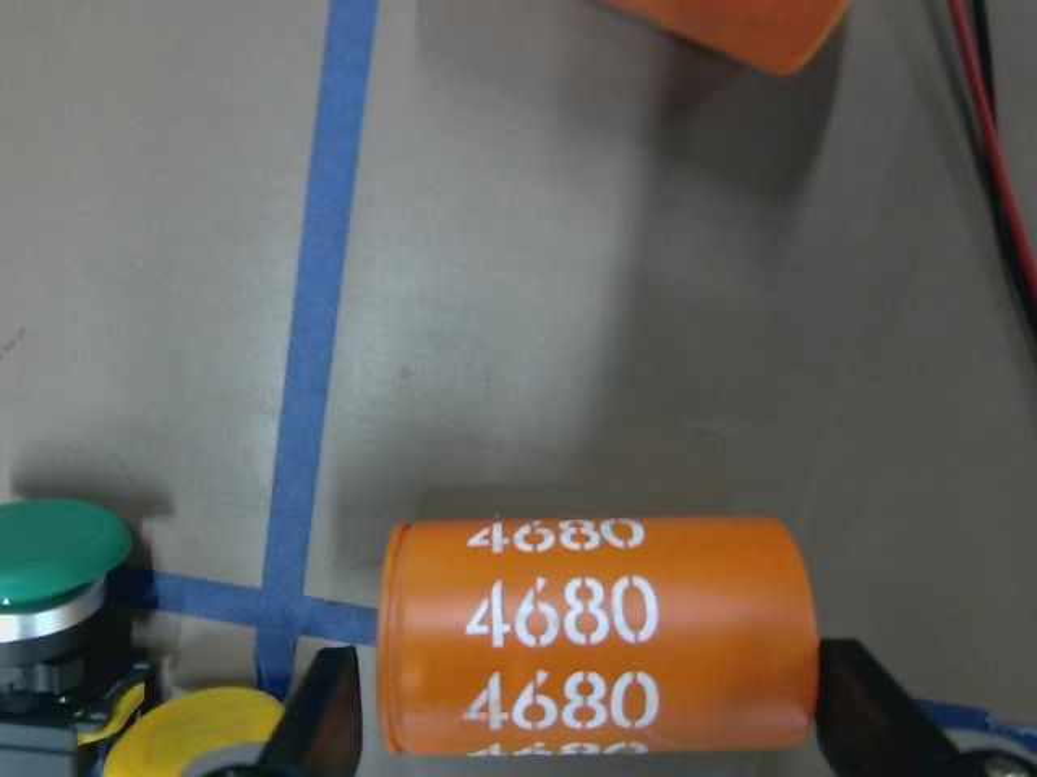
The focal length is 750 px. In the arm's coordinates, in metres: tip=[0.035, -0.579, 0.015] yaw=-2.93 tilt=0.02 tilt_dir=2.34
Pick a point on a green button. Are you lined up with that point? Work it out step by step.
Green button: pixel (59, 546)
Where the gripper would land: (581, 660)
Offset right in the picture ≈ -0.107 m
Offset up in the picture ≈ 0.028 m
Picture right, in the arm's axes = (cos(yaw), sin(yaw)) = (cos(-2.93), sin(-2.93)) = (-0.978, -0.210)
Picture up, in the arm's axes = (-sin(yaw), cos(yaw)) = (0.210, -0.978)
Move = offset right × picture right + offset up × picture up = -0.107 × (-0.978, -0.210) + 0.028 × (0.210, -0.978) = (0.111, -0.005) m
Goal = tip + move = (0.035, -0.579) + (0.111, -0.005) = (0.146, -0.584) m
Distance to move = √(0.111² + (-0.005)²) = 0.111 m
Lined up (within 0.02 m)? 0.111 ≥ 0.02, so no
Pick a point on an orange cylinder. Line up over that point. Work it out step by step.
Orange cylinder: pixel (618, 635)
Where the gripper would land: (581, 660)
Offset right in the picture ≈ 0.004 m
Offset up in the picture ≈ 0.020 m
Picture right, in the arm's axes = (cos(yaw), sin(yaw)) = (cos(-2.93), sin(-2.93)) = (-0.978, -0.210)
Picture up, in the arm's axes = (-sin(yaw), cos(yaw)) = (0.210, -0.978)
Move = offset right × picture right + offset up × picture up = 0.004 × (-0.978, -0.210) + 0.020 × (0.210, -0.978) = (0.000, -0.020) m
Goal = tip + move = (0.035, -0.579) + (0.000, -0.020) = (0.035, -0.599) m
Distance to move = √(0.000² + (-0.020)²) = 0.02000 m
Lined up before moving (within 0.02 m)? 0.02000 ≥ 0.02, so no
